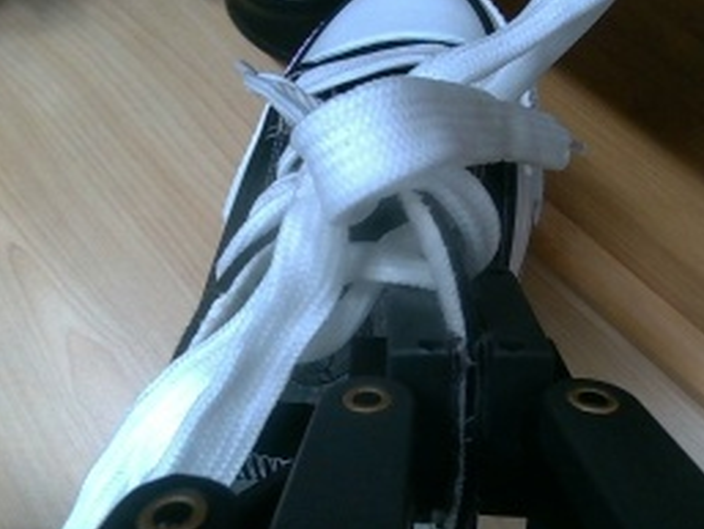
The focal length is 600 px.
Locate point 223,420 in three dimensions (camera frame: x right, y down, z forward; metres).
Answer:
(-0.021, 0.025, 0.097)

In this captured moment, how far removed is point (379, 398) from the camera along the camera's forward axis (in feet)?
0.251

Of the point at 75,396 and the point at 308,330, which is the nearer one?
the point at 308,330

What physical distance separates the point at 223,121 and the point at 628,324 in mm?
217

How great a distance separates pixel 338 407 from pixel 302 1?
245mm

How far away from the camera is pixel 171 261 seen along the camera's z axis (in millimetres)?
283

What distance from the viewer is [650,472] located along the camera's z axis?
2.31 inches

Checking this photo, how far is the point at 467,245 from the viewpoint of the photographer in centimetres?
11.1

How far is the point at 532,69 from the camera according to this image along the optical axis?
0.126 metres

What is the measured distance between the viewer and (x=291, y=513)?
0.185ft

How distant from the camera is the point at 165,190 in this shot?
30.0 cm

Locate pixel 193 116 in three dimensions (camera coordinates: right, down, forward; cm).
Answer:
(-8.2, -7.6, 31.5)

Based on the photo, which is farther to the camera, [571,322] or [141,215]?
[141,215]

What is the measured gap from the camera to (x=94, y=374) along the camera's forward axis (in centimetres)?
26.8

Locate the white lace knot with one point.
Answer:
[409,157]

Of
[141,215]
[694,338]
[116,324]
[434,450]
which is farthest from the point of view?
[141,215]

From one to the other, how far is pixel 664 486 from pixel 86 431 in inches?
9.98

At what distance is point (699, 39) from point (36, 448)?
0.361m
